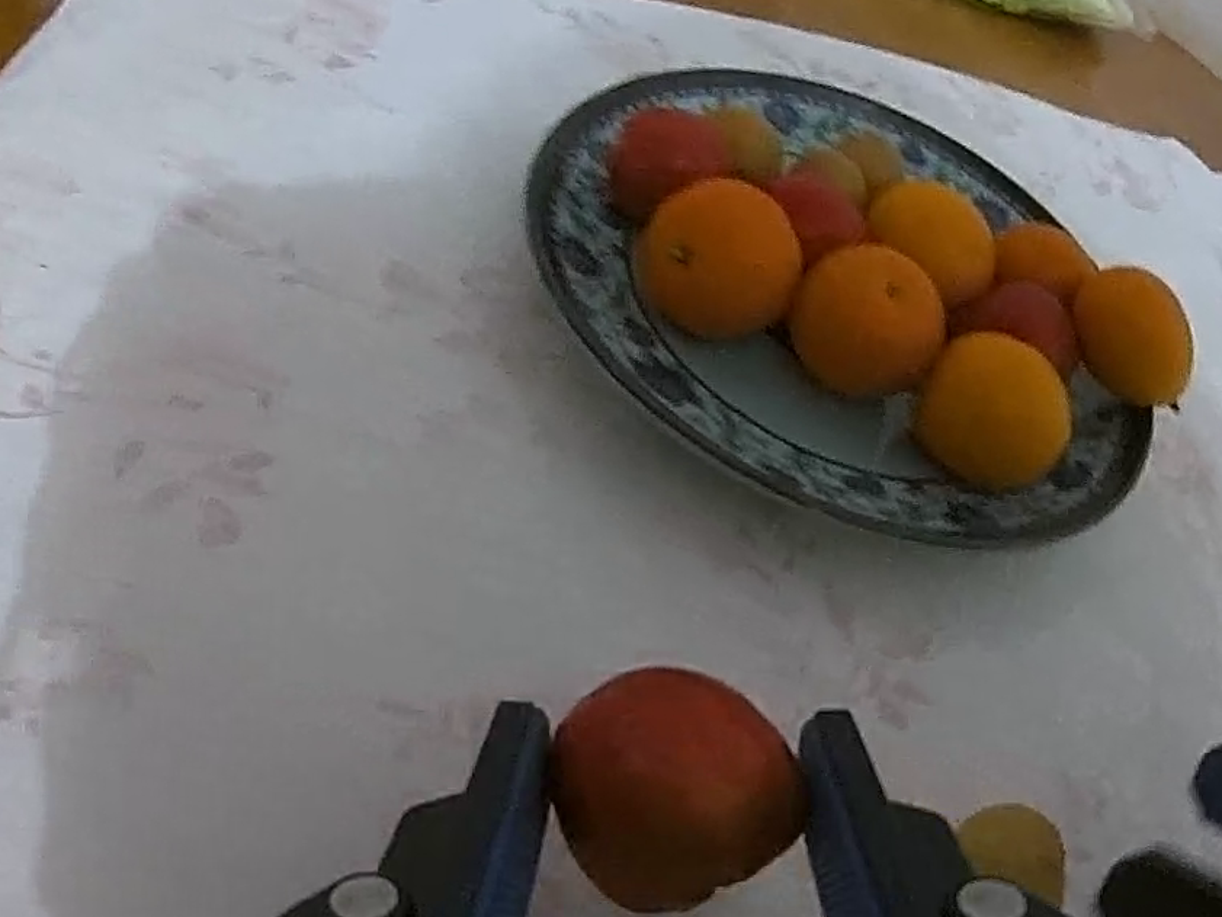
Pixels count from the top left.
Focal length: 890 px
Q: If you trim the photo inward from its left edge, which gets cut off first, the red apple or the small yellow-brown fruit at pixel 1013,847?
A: The red apple
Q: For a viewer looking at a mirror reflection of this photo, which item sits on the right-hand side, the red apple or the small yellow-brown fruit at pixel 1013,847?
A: The red apple
